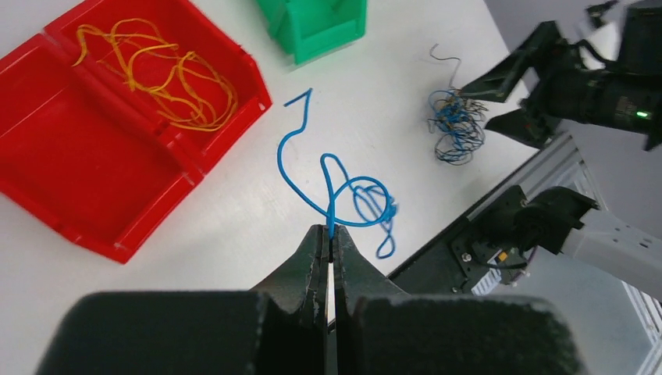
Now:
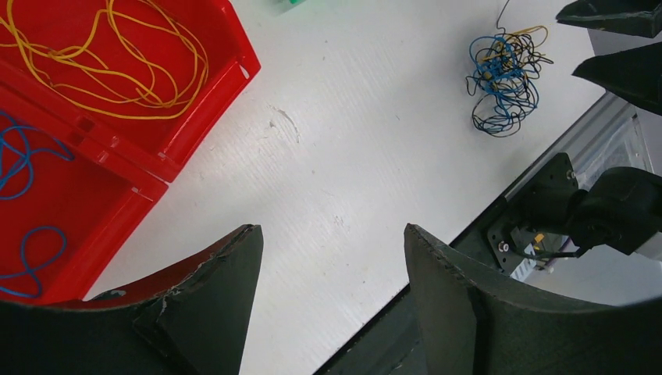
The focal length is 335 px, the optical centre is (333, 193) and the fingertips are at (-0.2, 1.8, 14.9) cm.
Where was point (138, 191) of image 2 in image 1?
[185, 174]
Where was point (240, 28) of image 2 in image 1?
[260, 77]
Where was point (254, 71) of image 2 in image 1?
[267, 106]
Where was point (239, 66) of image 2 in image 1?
[258, 102]
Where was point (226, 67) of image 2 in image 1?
[249, 101]
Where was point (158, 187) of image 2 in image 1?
[197, 175]
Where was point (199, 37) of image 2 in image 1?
[233, 83]
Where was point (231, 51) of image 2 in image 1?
[253, 91]
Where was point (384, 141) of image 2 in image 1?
[363, 164]
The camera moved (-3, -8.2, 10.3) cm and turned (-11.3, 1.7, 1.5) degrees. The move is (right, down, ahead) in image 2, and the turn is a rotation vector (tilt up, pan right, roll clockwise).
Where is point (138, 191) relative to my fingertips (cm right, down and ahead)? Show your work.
In image 1: (185, 174)
Lens distortion: small
Without the rotation = (185, 174) rotated by (11.3, -1.7, -1.5) degrees = (167, 110)
Disparity in y = 110 - 191 = -81 px
Pixels from centre = 110 - 193 = -83 px
Depth = (focal length * move down - pixels from centre * move ahead) / disparity = (335 * (-8.2) - (-83) * 10.3) / (-81) = (-2747 - (-854.9)) / (-81) = -1892.1 / (-81) = 23.4 cm
Right of the camera = (x - centre x) * depth / focal length = (138 - 333) * 23.4 / 335 = -13.6 cm
Down from the camera = (y - centre y) * depth / focal length = (191 - 193) * 23.4 / 335 = -0.1 cm
From the fingertips = (right, down, depth) - fingertips = (-13.6, -0.1, 23.4) - (-0.2, 1.8, 14.9) = (-13.4, -1.9, 8.5) cm
Between the fingers? no
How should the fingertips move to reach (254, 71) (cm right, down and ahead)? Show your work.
In image 1: (267, 106)
Lens distortion: small
Without the rotation = (267, 106) rotated by (11.3, -1.7, -1.5) degrees = (248, 32)
Disparity in y = 32 - 71 = -39 px
Pixels from centre = 32 - 193 = -161 px
Depth = (focal length * move down - pixels from centre * move ahead) / disparity = (335 * (-8.2) - (-161) * 10.3) / (-39) = (-2747 - (-1658.3)) / (-39) = -1088.7 / (-39) = 27.9 cm
Right of the camera ~ -6.7 cm
Down from the camera ~ -10.3 cm
From the fingertips = (right, down, depth) - fingertips = (-6.7, -10.3, 27.9) - (-0.2, 1.8, 14.9) = (-6.5, -12.1, 13.0) cm
Between the fingers? no
